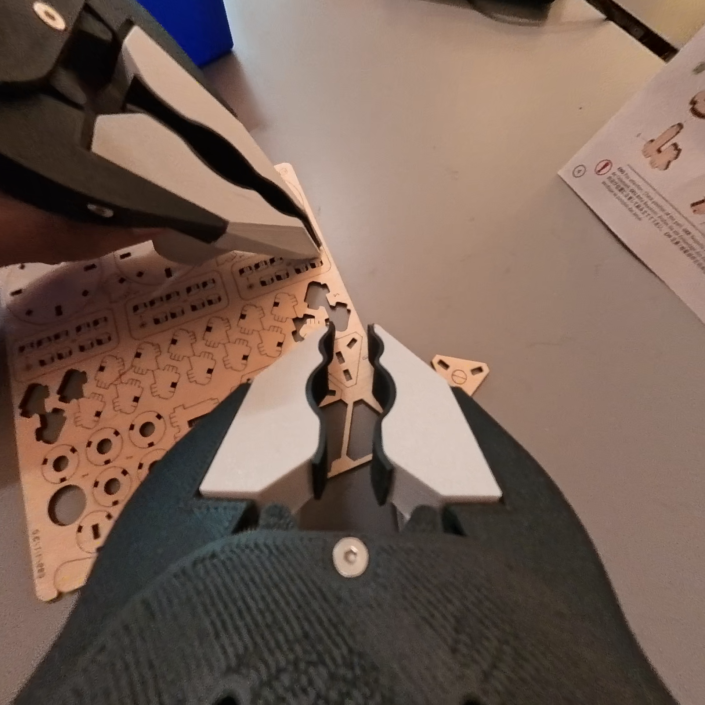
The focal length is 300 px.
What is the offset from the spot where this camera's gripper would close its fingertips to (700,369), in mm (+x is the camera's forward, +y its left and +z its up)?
(4, -184, -24)

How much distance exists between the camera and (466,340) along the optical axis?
162 mm

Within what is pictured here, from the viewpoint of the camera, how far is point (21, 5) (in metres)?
0.074

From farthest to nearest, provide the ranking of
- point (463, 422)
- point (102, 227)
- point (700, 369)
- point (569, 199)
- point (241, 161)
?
point (569, 199) → point (700, 369) → point (241, 161) → point (102, 227) → point (463, 422)

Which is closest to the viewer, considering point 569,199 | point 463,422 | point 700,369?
point 463,422

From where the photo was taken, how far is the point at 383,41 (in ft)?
0.720

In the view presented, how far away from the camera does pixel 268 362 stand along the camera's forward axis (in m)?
0.156

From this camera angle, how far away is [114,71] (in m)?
0.101

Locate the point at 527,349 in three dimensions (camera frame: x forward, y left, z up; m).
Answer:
(0.160, -0.095, 0.001)

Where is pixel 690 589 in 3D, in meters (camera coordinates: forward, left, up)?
(0.131, -0.150, -0.105)

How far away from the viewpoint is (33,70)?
72 millimetres

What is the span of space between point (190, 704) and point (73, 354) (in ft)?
0.596

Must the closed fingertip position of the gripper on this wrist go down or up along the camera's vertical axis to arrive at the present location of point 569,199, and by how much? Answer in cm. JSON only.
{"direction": "up", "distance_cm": 8.1}

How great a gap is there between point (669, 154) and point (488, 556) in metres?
0.221

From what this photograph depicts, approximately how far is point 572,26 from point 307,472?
35.8 centimetres

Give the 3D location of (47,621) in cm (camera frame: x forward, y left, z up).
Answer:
(12.9, 13.3, -11.7)

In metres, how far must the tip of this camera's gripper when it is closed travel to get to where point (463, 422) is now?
0.085

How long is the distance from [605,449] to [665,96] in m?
0.179

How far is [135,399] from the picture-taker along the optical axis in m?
0.151

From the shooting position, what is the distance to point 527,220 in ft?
0.593

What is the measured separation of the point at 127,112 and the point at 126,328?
0.106 metres

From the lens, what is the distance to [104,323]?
0.162 m

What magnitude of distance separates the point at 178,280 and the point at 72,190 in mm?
95

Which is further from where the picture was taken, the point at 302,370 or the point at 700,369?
the point at 700,369

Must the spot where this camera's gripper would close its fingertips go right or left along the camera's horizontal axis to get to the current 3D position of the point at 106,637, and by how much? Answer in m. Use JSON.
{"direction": "left", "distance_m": 0.035}

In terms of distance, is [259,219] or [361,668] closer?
[361,668]
